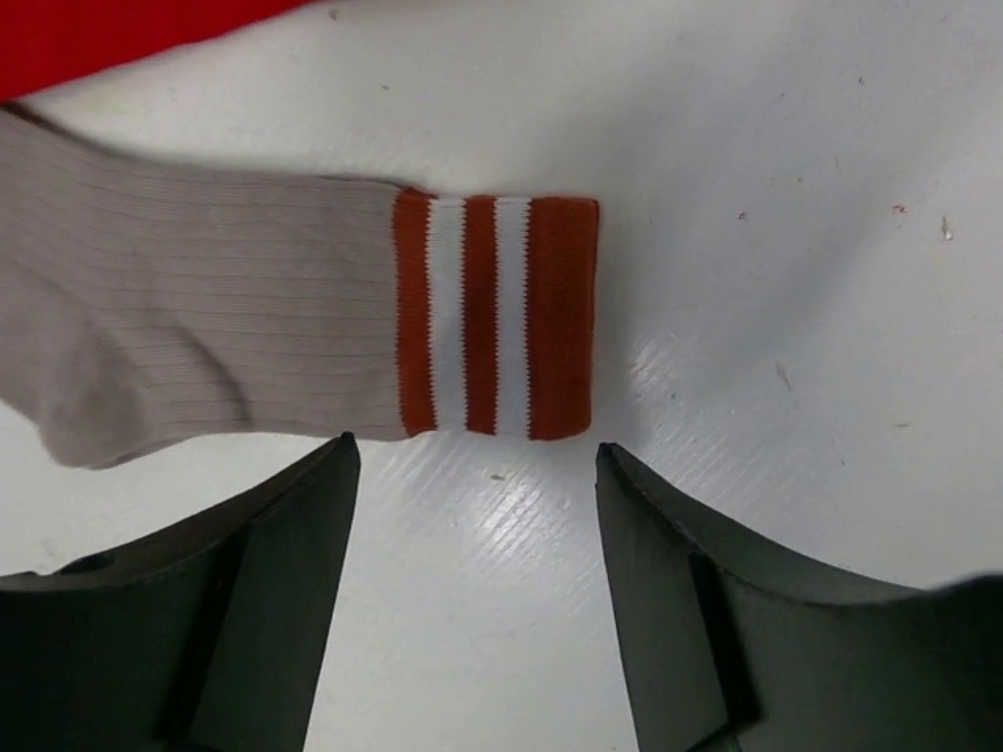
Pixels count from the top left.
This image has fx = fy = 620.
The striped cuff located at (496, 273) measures 5.8 centimetres across.
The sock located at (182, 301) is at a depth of 18.8 centimetres.
